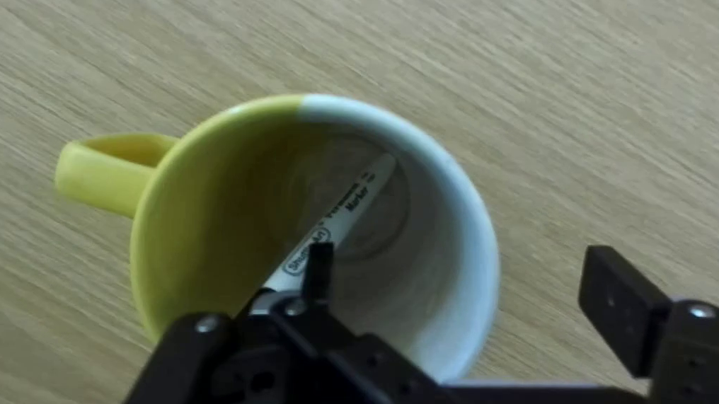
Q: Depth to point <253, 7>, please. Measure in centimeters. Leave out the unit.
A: 22.0
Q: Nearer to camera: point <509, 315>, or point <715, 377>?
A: point <715, 377>
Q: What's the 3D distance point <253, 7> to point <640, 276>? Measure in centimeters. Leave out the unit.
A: 17.8
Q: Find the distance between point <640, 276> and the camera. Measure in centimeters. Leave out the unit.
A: 13.6
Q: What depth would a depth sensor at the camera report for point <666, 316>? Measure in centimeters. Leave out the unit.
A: 11.8
